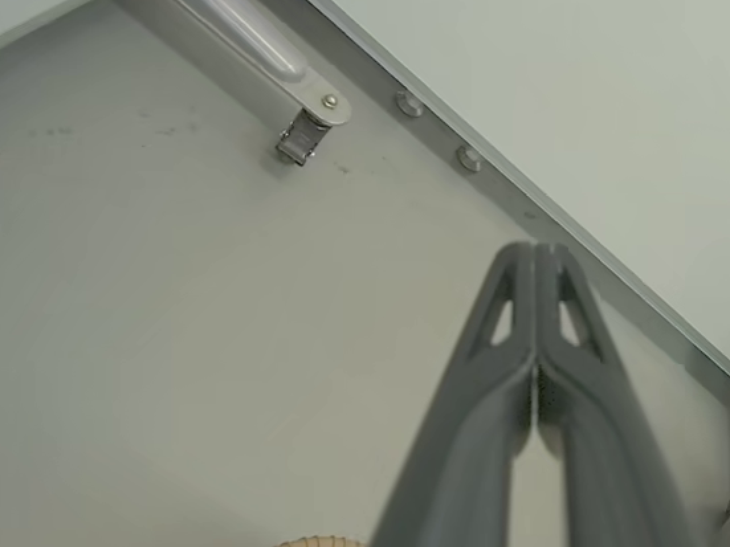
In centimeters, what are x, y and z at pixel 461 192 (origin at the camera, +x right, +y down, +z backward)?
(12.0, -10.1, -79.6)

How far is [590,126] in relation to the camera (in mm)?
662

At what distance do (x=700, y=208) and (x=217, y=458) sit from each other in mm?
549

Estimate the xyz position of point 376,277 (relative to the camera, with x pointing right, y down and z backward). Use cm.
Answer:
(1.4, 0.3, -67.1)

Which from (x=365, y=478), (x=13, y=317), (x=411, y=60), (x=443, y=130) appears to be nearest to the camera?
(x=13, y=317)

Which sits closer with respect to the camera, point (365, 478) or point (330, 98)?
point (365, 478)

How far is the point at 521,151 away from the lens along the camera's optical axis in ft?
2.376

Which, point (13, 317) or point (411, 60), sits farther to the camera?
point (411, 60)

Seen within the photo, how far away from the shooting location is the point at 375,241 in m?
0.692

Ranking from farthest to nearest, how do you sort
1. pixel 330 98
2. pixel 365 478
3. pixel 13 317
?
1. pixel 330 98
2. pixel 365 478
3. pixel 13 317

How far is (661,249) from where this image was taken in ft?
2.419

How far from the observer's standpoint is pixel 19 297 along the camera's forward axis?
0.507m

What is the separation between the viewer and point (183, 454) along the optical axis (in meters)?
0.514

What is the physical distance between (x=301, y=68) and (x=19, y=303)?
0.980 feet

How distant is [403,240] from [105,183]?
0.939ft

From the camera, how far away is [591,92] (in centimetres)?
63.6

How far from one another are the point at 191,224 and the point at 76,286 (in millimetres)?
105

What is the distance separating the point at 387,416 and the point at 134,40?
0.422 meters

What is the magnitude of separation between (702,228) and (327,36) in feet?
1.656

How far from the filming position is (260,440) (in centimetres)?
54.5

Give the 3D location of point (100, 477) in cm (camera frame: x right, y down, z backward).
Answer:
(-17.1, 13.4, -48.3)

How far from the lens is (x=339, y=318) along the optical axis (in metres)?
0.630

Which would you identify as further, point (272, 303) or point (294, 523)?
point (272, 303)
